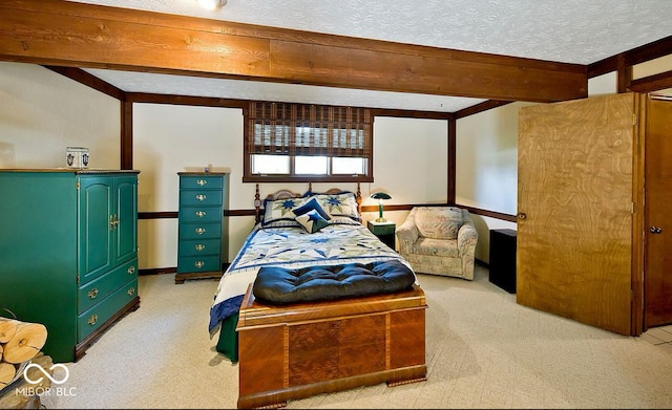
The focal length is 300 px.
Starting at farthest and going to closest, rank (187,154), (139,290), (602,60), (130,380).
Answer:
(187,154)
(139,290)
(602,60)
(130,380)

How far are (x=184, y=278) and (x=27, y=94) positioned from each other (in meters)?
2.30

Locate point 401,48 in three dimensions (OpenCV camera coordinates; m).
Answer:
(0.54, -1.28, 2.49)

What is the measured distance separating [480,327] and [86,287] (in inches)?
125

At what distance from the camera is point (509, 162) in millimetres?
3908

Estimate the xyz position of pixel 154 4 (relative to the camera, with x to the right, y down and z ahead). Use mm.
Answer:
(-1156, -1279, 1939)

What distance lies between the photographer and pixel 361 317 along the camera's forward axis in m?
1.78

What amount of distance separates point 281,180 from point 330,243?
1.71m

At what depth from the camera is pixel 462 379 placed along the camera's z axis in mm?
1938

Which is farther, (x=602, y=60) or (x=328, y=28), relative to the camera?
(x=602, y=60)

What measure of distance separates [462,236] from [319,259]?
221 cm

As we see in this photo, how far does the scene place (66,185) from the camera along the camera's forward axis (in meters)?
2.13

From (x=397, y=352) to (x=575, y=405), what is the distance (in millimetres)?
916

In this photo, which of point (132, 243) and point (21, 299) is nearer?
point (21, 299)

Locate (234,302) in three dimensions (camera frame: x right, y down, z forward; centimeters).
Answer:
(-72, 69, 216)

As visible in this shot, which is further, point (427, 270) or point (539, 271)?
point (427, 270)

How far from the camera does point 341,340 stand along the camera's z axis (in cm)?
175

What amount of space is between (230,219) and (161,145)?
134cm

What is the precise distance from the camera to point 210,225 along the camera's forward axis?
3816 mm

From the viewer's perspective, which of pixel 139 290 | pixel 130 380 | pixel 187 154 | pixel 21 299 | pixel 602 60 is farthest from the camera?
pixel 187 154

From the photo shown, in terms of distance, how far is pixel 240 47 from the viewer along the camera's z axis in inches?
86.4

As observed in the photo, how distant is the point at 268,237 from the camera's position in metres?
3.37

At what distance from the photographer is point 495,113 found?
4.19 meters
